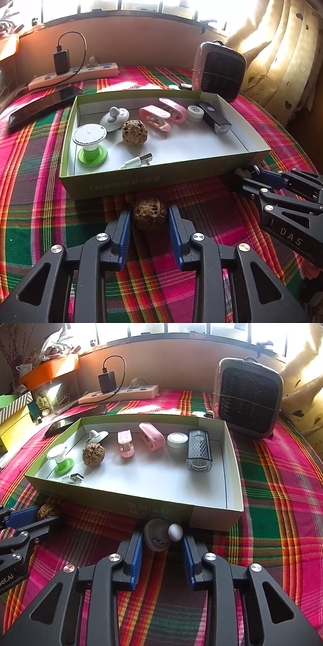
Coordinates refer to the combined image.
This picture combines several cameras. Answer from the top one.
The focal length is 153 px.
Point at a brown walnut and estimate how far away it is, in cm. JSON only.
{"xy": [149, 216], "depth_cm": 10.4}
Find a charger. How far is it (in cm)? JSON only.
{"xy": [61, 62], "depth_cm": 27.8}
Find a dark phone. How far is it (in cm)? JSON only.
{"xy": [45, 104], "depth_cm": 21.6}
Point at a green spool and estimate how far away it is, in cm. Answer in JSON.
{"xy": [91, 146], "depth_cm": 13.8}
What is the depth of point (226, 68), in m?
0.237
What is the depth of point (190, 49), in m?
0.434
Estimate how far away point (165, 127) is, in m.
0.194
